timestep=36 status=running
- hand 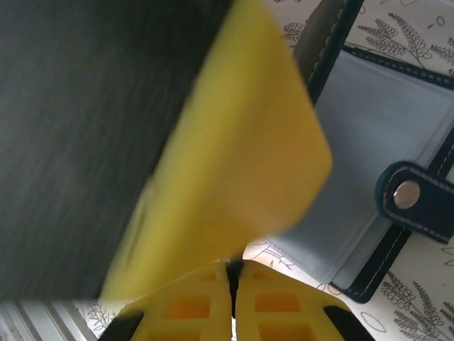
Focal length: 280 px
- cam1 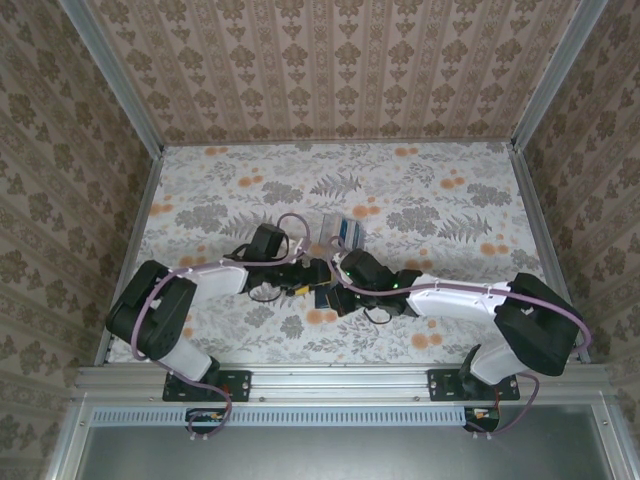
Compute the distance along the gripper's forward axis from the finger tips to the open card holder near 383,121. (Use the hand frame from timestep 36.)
The open card holder near 383,121 is 5.6 cm ahead.
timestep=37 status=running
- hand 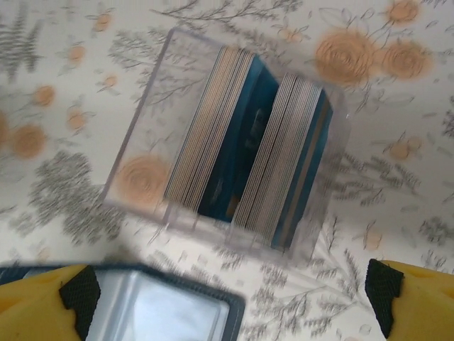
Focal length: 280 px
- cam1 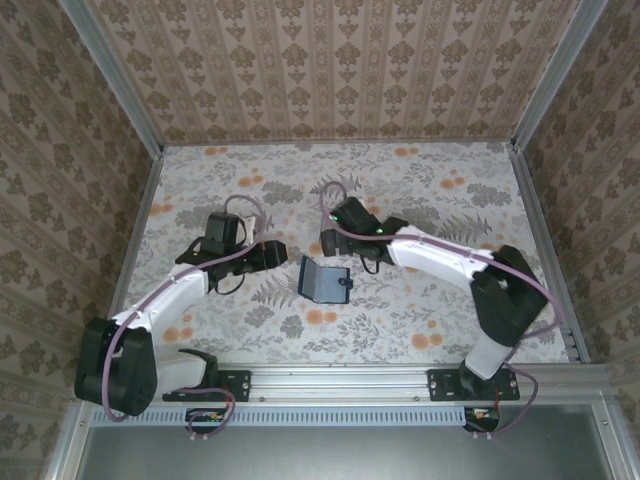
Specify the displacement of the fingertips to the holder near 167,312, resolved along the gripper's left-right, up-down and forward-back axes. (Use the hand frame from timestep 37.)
About 4.3 cm left, 9.4 cm down and 5.8 cm forward.
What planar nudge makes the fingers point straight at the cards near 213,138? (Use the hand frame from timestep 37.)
0.8 cm left and 2.9 cm up, then it's aligned.
